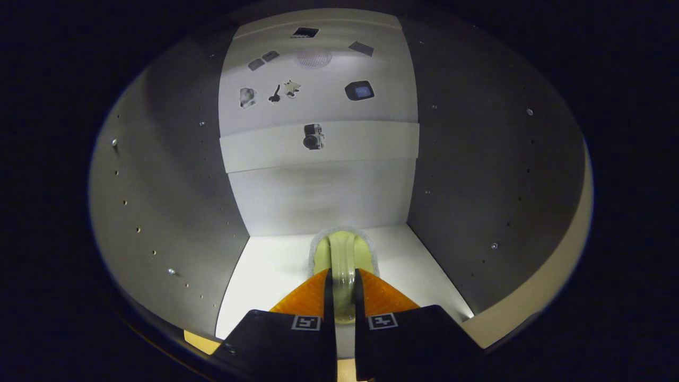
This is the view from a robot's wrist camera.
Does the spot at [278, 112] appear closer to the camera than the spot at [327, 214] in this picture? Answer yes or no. Yes
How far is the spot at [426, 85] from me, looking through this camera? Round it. Depth: 8 inches.
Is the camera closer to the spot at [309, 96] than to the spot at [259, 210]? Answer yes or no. Yes
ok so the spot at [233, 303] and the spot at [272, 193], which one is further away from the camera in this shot The spot at [272, 193], it's more distant.
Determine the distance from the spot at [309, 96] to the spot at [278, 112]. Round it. Best guess: 2 inches.
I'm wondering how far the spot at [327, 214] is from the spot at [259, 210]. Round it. Estimated: 5 inches.
